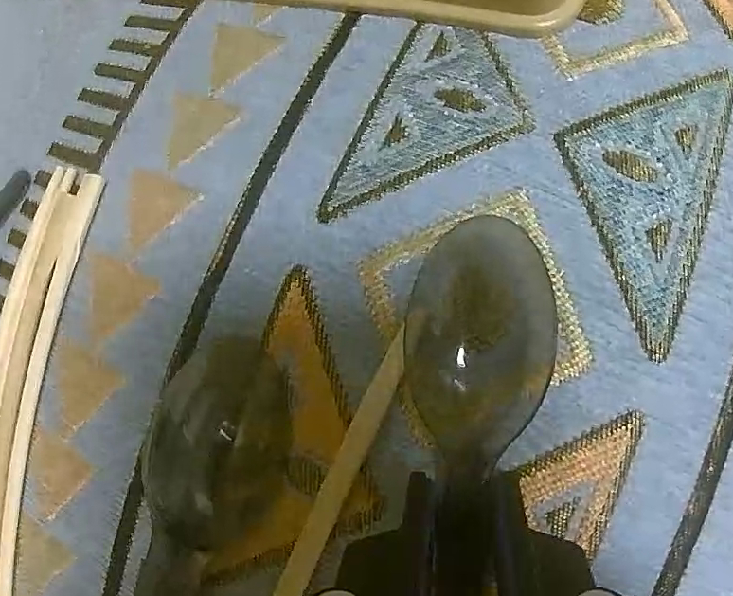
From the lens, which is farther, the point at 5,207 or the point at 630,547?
the point at 5,207

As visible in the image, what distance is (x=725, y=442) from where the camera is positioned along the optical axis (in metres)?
0.113

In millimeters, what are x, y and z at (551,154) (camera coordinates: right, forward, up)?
(45, 139, 37)

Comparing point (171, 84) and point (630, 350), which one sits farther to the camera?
point (171, 84)

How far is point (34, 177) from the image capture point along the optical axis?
179mm

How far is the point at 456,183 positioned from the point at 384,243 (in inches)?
0.92

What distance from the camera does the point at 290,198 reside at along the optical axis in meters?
0.152

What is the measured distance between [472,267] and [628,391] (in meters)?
0.046

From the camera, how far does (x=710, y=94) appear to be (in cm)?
13.4

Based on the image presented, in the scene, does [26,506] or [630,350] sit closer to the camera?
[630,350]

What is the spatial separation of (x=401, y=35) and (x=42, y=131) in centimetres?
13.1

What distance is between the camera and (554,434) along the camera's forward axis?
0.404 feet

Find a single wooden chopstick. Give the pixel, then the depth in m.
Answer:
(349,460), 0.132 m

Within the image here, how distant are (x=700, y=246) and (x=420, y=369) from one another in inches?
2.95

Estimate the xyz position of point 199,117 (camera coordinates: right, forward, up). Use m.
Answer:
(-0.052, 0.166, 0.054)

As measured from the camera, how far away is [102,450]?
0.148m

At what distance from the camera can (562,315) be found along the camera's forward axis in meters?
0.129

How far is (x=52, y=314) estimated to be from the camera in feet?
0.530
